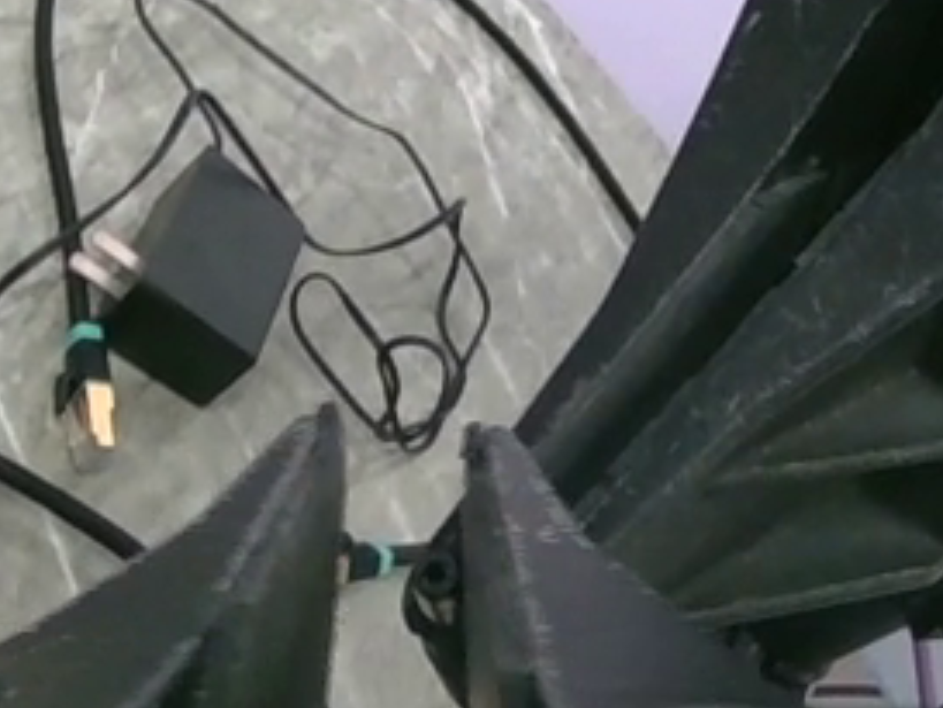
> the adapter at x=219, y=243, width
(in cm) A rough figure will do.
5
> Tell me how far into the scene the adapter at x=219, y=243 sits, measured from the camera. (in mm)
419
